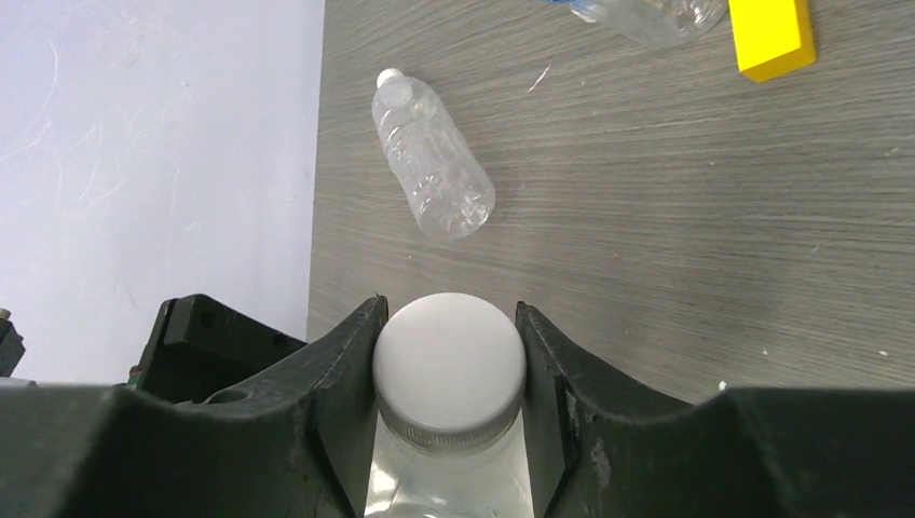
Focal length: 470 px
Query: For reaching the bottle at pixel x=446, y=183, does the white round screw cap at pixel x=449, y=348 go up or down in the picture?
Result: Up
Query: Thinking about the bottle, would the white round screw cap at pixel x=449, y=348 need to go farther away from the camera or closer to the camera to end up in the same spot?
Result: Farther
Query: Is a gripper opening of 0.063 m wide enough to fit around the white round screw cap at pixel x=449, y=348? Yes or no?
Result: Yes
